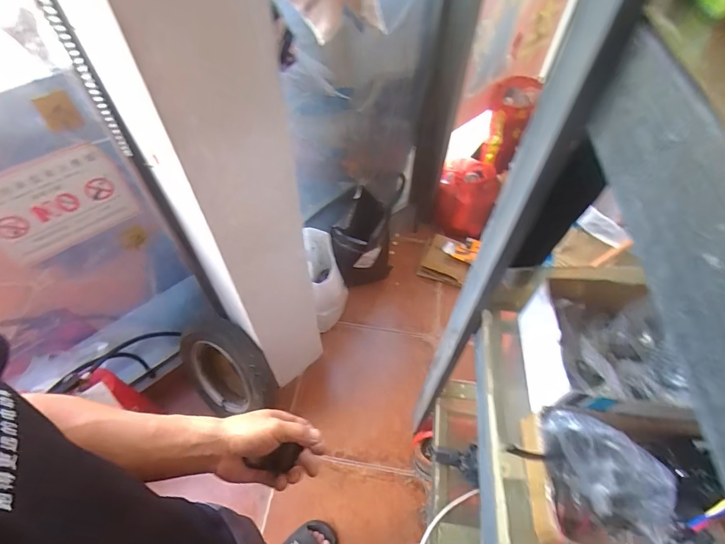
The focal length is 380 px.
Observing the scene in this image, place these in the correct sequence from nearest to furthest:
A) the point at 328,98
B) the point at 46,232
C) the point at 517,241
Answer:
the point at 517,241 → the point at 46,232 → the point at 328,98

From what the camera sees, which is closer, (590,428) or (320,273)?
(590,428)

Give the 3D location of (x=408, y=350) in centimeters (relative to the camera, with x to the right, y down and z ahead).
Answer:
(17.5, 29.8, 143.6)

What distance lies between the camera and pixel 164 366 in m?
1.24

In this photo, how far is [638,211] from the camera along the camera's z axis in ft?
0.87

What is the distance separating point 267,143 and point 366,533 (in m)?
1.09

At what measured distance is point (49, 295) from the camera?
127.9cm

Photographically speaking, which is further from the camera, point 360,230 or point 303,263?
point 360,230

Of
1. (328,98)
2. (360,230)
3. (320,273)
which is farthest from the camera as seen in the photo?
(320,273)

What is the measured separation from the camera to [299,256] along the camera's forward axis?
2.988 ft

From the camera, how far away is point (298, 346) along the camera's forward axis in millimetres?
1188

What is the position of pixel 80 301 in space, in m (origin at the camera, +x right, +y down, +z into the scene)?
(-0.988, 0.103, 1.319)

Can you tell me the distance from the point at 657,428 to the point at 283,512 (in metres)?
1.01

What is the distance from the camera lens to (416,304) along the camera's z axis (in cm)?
154.3

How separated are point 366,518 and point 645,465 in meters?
0.93

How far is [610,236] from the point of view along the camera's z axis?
3.186 feet

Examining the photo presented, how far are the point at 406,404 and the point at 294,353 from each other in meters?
0.44

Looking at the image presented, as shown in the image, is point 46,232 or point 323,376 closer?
point 46,232

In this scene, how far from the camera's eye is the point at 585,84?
335 millimetres

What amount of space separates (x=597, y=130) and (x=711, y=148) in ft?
0.48

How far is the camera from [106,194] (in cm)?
81.5

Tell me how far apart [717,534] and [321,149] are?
116.2 centimetres

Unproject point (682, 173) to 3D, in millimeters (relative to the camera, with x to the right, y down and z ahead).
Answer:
(194, -60, 229)
